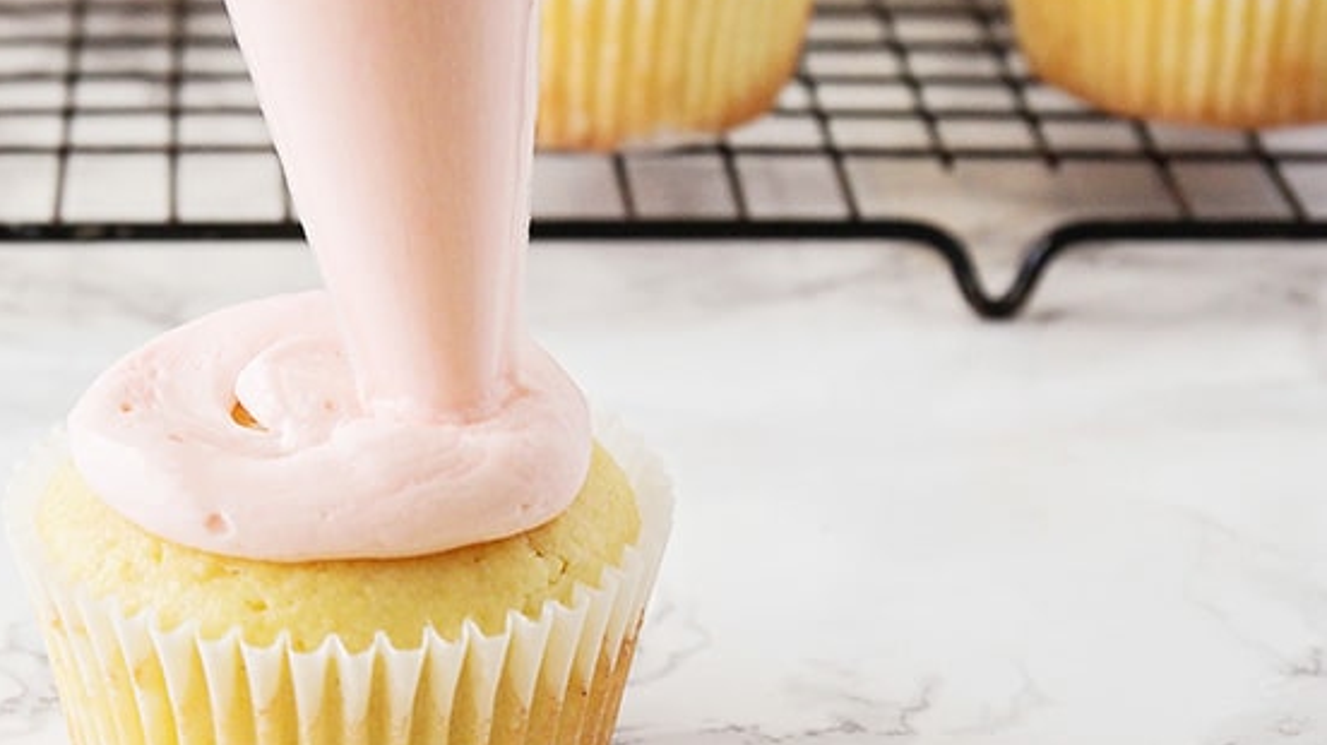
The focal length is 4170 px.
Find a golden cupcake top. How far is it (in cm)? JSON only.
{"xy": [340, 582], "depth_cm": 43.9}
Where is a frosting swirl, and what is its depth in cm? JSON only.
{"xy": [316, 445], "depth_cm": 44.1}
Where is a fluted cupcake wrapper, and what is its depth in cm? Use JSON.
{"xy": [344, 731], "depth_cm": 44.3}
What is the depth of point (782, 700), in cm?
49.8
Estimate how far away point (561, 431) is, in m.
0.45
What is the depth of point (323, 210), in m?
0.43
